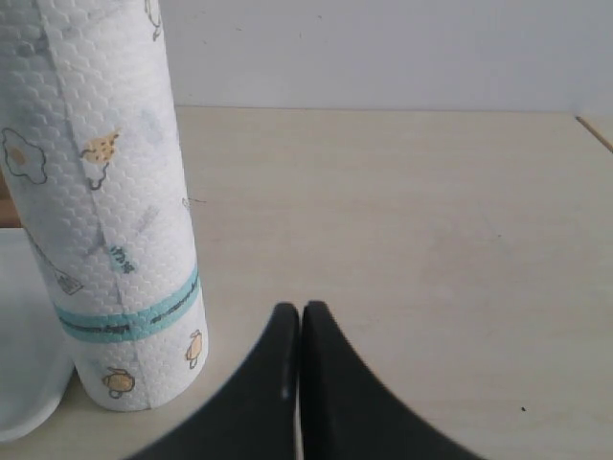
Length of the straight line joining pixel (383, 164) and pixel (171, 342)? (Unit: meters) Roughly 0.345 m in a straight line.
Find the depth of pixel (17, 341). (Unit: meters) Somewhere near 0.325 m.
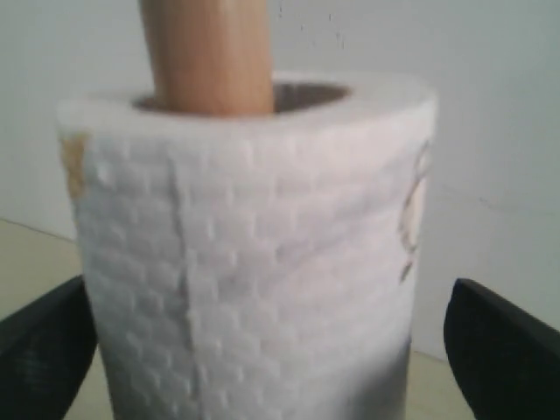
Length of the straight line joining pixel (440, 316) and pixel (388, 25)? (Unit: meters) Roughly 0.235 m in a straight line.
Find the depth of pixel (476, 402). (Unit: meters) Somewhere near 0.106 m.
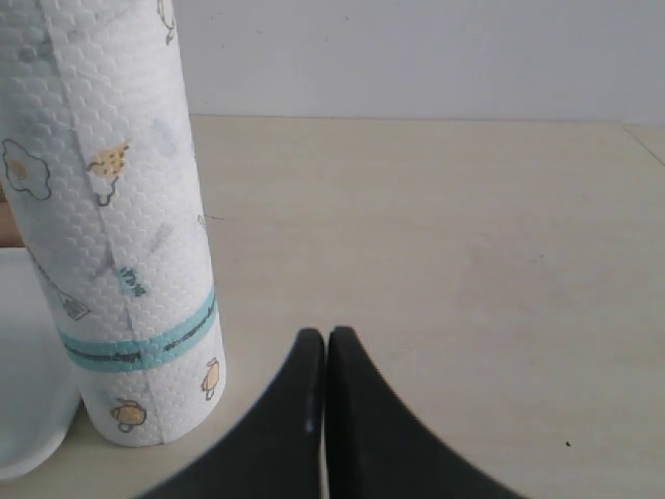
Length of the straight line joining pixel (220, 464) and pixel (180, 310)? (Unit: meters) Roughly 0.198 m in a straight line.
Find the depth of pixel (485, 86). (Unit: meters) Somewhere near 0.645 m.
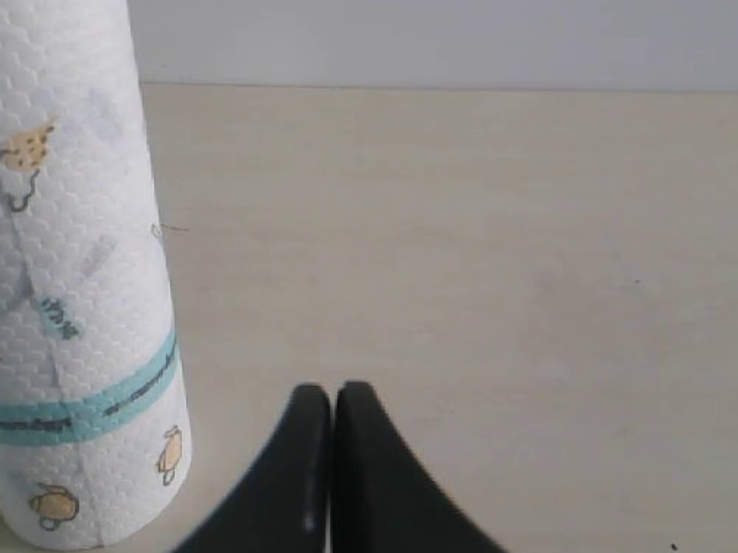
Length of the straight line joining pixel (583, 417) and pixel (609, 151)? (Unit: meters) Roughly 0.293 m in a straight line.
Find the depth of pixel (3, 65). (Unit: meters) Somewhere near 0.181 m.
